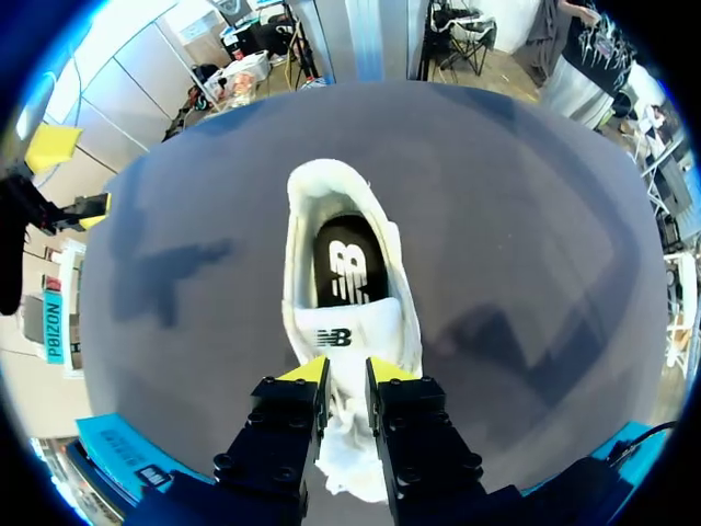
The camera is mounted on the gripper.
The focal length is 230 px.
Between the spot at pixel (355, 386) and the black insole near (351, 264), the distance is 95 mm.
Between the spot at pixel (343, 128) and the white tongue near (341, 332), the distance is 263 mm.
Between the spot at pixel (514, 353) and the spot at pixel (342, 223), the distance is 218 mm.
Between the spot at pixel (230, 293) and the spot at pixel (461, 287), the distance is 249 mm.
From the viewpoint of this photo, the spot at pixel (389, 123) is 259 mm away.
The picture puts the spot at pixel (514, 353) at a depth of 185 mm.
